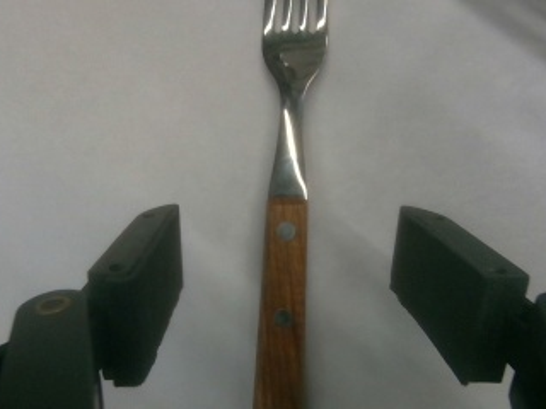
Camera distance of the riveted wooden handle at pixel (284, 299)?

12.2cm

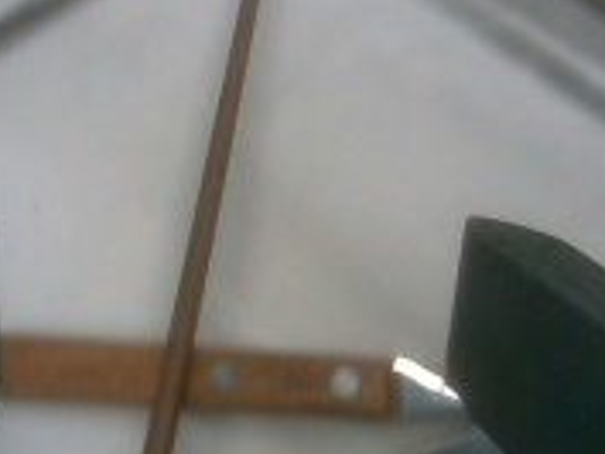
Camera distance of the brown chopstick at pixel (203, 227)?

19.4cm

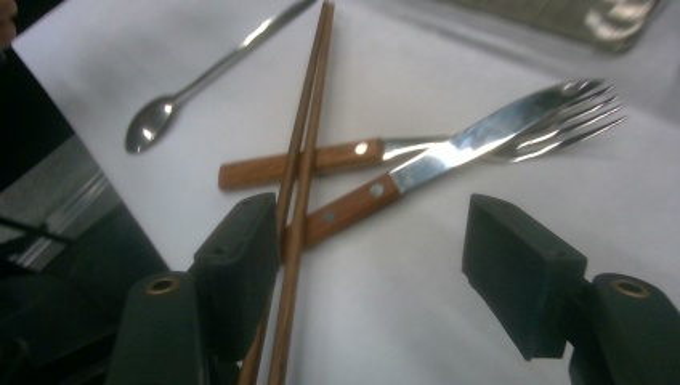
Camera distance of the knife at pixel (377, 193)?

16.9cm

